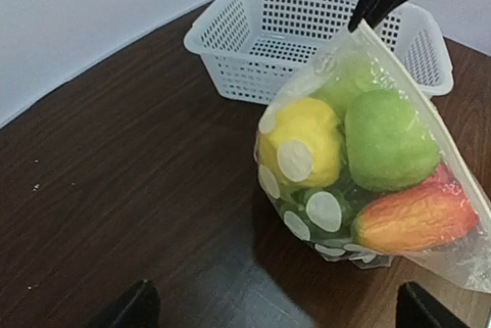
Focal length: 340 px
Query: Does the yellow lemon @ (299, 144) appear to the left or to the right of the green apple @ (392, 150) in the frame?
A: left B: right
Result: A: left
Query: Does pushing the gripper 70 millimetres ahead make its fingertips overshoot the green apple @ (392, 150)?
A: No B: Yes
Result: A: No
